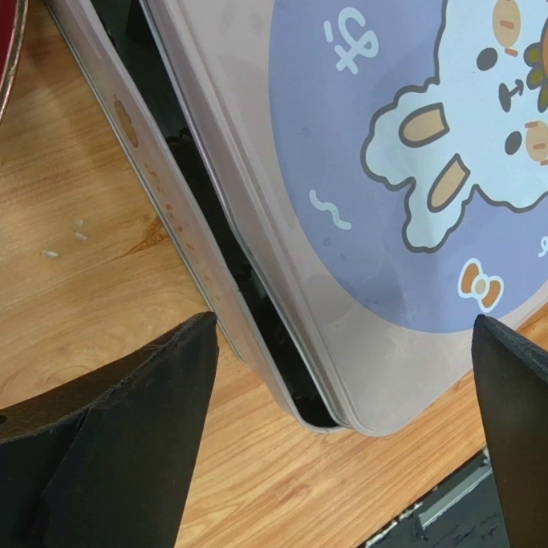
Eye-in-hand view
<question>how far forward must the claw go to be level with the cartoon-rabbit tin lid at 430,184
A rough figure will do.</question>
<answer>About 4 cm.</answer>
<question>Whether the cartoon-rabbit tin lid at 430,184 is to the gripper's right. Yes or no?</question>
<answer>Yes.</answer>
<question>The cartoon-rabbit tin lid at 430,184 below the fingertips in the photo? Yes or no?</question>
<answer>No.</answer>
